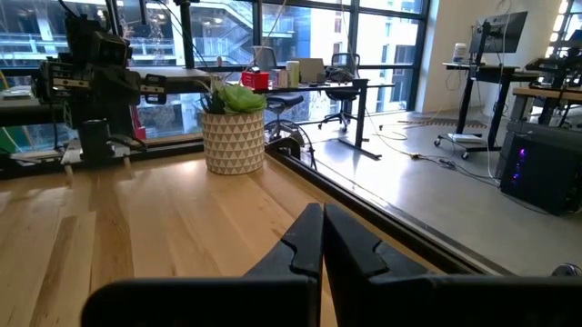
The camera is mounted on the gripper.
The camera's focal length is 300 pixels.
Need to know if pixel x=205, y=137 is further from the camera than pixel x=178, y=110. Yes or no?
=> no
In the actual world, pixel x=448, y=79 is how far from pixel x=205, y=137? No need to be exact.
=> I'd say 5.4 metres.
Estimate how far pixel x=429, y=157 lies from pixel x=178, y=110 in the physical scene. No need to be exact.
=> 2.9 metres
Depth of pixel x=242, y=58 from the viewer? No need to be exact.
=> I'd say 3.6 metres.
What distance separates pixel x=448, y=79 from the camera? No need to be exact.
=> Looks like 5.0 metres.
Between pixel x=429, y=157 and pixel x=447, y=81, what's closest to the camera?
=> Pixel x=429, y=157 is closer to the camera.
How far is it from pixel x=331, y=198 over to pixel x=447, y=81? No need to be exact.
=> Looks like 5.4 metres.
